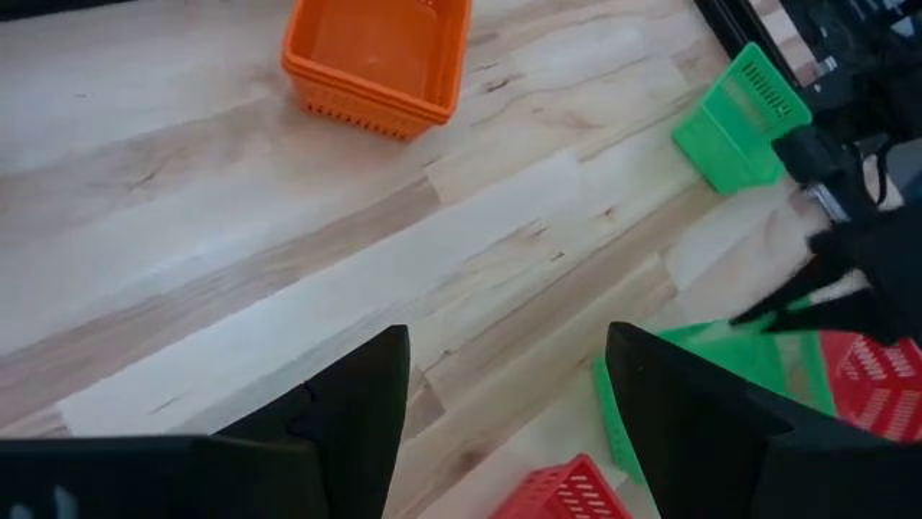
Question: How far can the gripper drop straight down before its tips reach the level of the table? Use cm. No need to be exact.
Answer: roughly 23 centimetres

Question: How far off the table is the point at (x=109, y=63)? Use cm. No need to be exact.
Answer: roughly 0 centimetres

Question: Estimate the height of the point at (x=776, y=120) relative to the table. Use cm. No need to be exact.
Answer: roughly 2 centimetres

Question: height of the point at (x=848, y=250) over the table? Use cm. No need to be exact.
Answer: roughly 19 centimetres

